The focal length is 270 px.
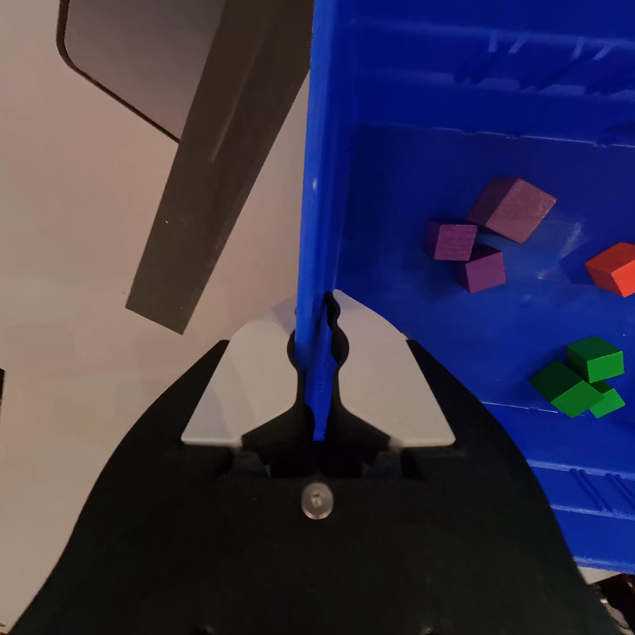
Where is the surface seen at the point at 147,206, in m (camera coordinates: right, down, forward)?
(-0.113, -0.074, 0.177)

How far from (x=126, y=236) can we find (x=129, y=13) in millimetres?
117

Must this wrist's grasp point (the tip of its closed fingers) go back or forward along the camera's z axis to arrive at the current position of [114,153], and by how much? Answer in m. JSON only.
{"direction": "forward", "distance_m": 0.021}

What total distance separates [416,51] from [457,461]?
13.3 centimetres

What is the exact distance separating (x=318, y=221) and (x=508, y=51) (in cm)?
9.0

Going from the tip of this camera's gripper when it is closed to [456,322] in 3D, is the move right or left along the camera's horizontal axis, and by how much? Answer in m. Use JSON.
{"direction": "right", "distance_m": 0.099}

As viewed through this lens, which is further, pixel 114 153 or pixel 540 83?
pixel 114 153

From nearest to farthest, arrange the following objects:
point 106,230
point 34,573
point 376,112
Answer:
point 376,112, point 106,230, point 34,573

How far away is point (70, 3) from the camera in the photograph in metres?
0.135

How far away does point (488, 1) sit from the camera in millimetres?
76

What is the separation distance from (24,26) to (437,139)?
0.746 feet

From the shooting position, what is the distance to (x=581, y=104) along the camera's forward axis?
11.4 cm

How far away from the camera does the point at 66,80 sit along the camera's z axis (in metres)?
0.150

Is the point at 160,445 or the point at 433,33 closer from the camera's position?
the point at 160,445

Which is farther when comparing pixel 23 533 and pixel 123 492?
pixel 23 533

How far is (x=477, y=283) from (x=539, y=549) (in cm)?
14.0

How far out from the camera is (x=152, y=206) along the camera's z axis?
17.7cm

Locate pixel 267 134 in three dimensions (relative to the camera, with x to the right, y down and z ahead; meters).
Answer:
(-0.029, -0.106, 0.154)

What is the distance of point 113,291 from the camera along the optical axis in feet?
0.680

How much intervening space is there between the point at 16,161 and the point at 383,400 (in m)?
0.263

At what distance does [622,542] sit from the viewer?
0.144m

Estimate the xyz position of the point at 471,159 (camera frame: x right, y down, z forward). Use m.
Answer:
(0.086, -0.088, 0.148)

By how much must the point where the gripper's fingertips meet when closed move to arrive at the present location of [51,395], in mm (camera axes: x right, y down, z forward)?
(-332, 108, 189)

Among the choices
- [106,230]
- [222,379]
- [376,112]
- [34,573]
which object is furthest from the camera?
[34,573]

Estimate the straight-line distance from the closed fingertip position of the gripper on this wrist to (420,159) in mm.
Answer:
98

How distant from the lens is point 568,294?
17.5 cm

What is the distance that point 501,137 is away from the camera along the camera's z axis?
0.469ft
